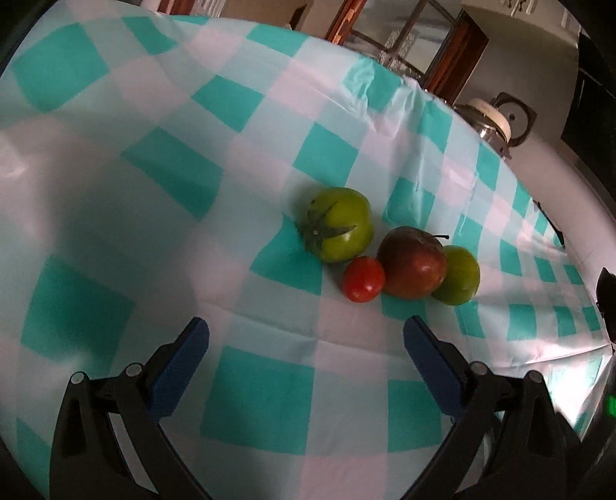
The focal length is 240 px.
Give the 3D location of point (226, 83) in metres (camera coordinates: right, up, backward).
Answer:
(-0.076, 0.161, -0.172)

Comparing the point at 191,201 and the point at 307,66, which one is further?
the point at 307,66

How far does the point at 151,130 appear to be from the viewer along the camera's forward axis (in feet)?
0.337

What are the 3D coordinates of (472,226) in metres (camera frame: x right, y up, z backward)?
(0.227, 0.037, -0.267)

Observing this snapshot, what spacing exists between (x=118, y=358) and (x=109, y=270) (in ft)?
0.158

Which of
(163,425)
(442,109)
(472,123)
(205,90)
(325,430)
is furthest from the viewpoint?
(472,123)

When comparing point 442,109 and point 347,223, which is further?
point 442,109

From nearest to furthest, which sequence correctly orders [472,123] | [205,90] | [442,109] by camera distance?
[205,90] < [442,109] < [472,123]

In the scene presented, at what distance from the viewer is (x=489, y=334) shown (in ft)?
0.736

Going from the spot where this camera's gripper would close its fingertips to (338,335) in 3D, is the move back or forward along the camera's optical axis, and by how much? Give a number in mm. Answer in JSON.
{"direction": "forward", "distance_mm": 25}

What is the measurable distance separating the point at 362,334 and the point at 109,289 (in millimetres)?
163

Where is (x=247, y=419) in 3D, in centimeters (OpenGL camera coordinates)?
(-3.1, -8.6, -9.9)

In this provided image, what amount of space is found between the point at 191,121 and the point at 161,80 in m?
0.048

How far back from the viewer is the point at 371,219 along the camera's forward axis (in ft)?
0.586

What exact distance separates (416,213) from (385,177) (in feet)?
0.178

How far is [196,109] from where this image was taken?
0.145 meters

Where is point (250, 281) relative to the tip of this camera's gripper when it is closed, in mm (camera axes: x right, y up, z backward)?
(-37, 16, -25)

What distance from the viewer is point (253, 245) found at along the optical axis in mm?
158

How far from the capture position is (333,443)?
0.338 feet

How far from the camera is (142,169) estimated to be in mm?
87

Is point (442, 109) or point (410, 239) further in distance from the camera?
point (442, 109)

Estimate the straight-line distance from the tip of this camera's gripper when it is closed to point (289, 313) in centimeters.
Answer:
2.6

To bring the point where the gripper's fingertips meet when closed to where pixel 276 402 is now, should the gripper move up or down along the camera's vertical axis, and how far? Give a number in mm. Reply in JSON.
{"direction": "down", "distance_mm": 47}

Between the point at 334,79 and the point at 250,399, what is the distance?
0.278 m

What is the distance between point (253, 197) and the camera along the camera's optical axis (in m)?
0.158

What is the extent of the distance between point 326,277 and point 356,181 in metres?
0.111

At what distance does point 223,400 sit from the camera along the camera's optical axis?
101mm
